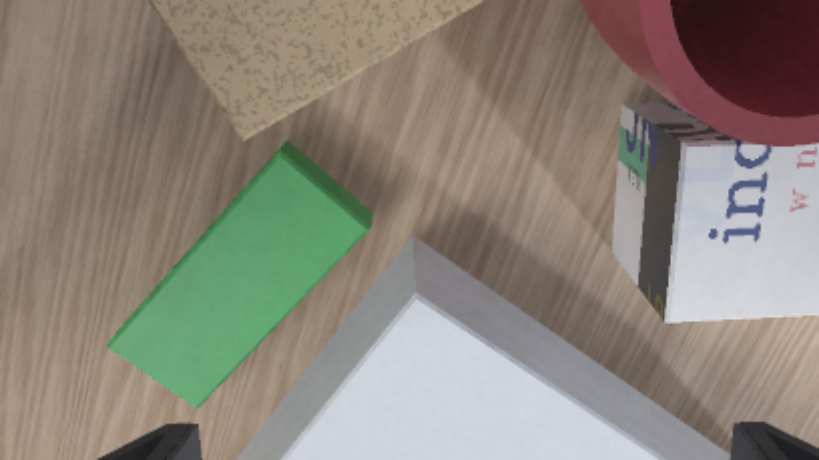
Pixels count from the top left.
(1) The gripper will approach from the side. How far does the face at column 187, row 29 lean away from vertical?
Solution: 89 degrees
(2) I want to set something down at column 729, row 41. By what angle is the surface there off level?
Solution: 83 degrees
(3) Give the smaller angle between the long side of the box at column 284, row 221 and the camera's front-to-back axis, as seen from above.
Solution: 45 degrees
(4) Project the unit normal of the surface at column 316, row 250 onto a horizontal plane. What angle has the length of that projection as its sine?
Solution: 0 degrees
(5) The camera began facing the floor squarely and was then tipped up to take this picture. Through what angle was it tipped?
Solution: 19 degrees
